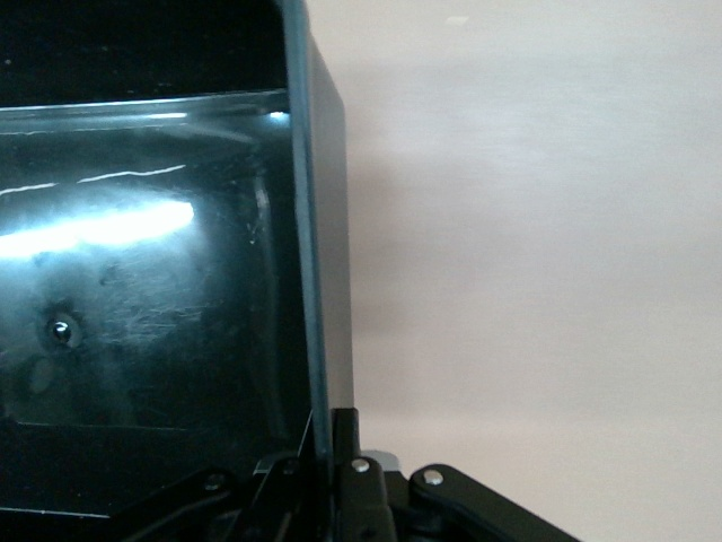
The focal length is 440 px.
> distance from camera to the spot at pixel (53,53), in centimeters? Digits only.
16.8
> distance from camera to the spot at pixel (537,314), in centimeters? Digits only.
32.7
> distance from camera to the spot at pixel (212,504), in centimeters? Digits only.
10.2
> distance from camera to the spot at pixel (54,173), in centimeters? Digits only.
23.6
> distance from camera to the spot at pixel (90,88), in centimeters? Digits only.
20.6
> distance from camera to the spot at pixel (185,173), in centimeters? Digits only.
22.7
